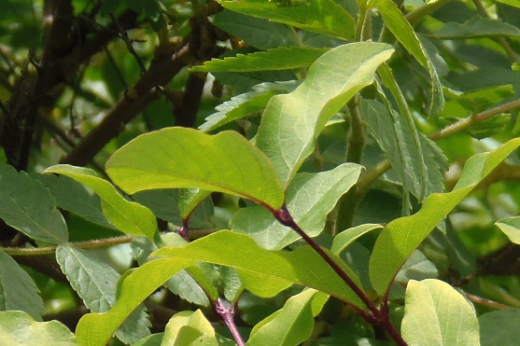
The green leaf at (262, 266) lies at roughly 29 centimeters from the camera.
